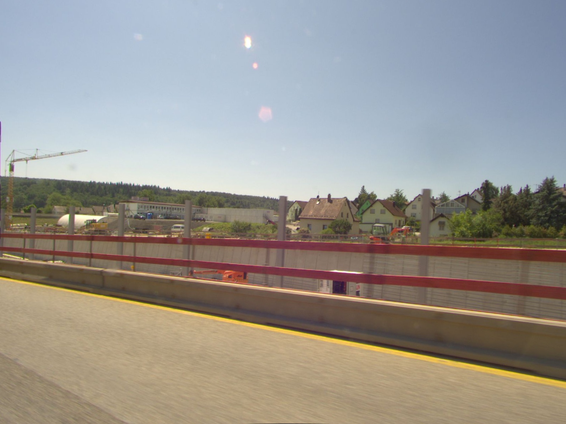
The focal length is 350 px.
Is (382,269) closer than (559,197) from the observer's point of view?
Yes

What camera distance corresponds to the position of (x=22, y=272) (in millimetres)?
9576

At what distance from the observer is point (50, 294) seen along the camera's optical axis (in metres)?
7.37

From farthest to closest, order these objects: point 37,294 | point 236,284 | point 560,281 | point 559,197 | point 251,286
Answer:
point 559,197 > point 251,286 > point 236,284 > point 560,281 > point 37,294

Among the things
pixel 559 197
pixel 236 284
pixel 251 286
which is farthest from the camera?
pixel 559 197

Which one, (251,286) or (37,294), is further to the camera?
(251,286)

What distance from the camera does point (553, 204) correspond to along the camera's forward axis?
5713cm

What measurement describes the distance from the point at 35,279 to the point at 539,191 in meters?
73.6

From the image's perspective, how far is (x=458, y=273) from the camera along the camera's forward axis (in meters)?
28.5

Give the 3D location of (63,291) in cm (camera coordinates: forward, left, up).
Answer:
(766, 483, -169)

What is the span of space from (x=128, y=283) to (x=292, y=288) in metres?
30.2

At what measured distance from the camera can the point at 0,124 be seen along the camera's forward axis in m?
8.57

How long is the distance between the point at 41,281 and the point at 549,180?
73.2 m

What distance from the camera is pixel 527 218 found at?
63.4 metres

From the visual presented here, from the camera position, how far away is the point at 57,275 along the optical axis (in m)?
8.60

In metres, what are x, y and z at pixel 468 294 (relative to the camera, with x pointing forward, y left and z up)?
(27.74, -15.01, -6.39)

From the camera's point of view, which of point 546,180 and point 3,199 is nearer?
point 3,199

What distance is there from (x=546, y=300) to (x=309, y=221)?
2020 inches

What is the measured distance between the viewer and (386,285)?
31.3 m

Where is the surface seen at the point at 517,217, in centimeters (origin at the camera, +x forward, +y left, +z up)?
(6870, -4682, -106)

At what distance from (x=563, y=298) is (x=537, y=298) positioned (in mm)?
1566

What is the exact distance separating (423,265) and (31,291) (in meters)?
9.92

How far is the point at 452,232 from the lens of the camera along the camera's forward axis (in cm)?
4739
